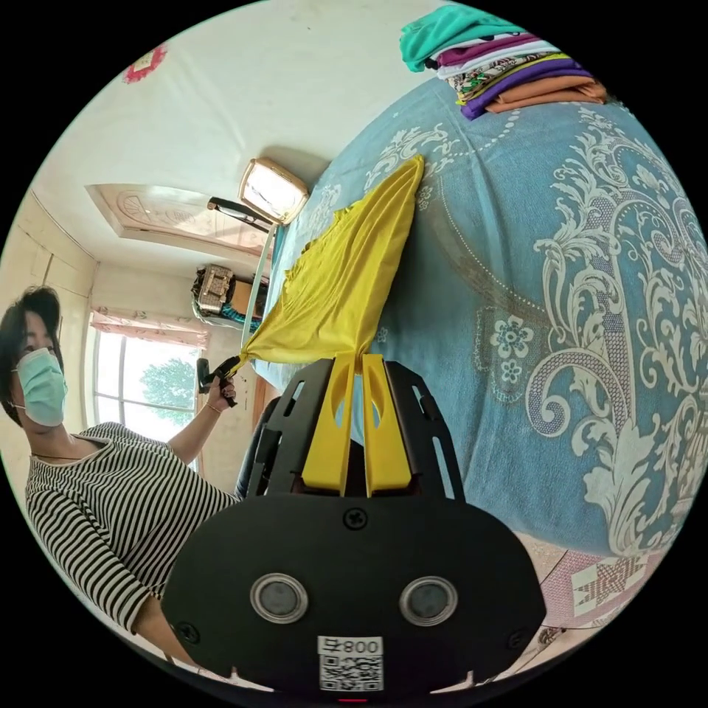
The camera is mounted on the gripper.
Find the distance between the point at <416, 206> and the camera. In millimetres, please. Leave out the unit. 320
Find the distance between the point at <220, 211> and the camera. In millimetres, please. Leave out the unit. 1212
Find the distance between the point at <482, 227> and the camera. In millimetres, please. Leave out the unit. 214
